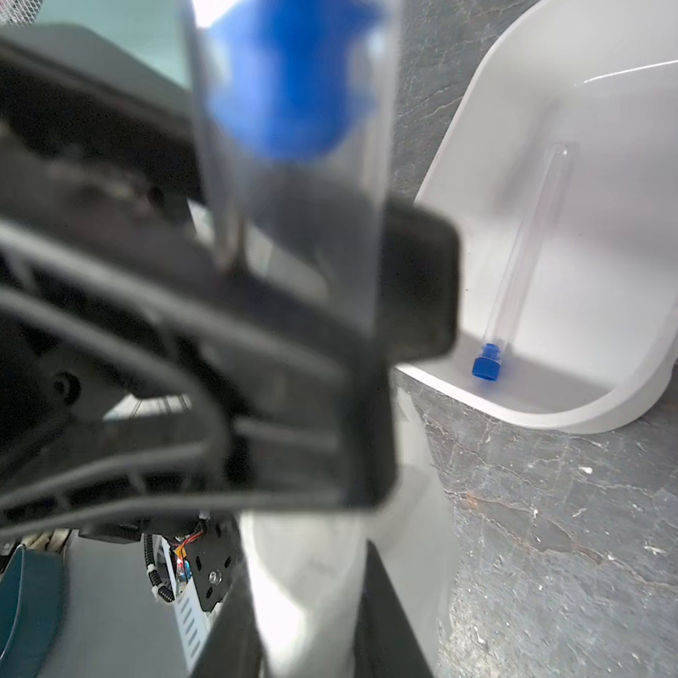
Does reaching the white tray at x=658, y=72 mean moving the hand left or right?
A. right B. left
A
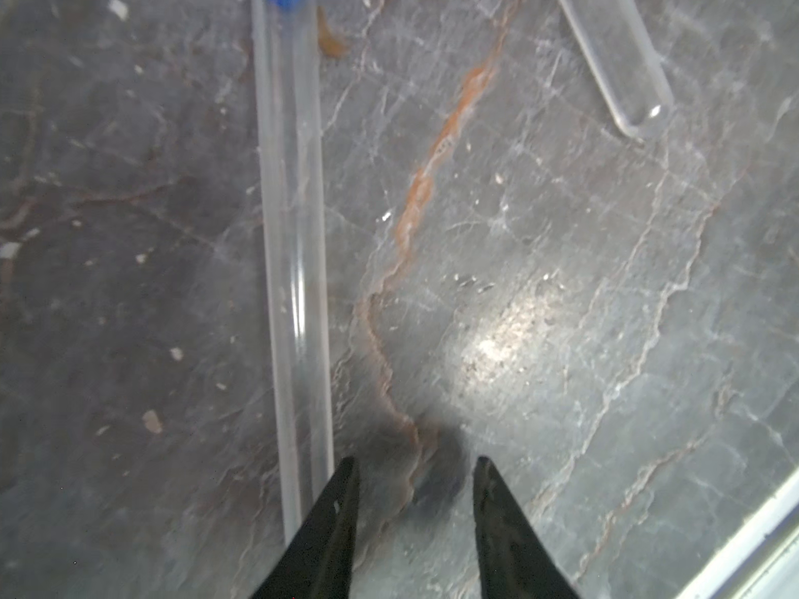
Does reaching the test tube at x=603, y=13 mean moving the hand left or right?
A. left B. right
B
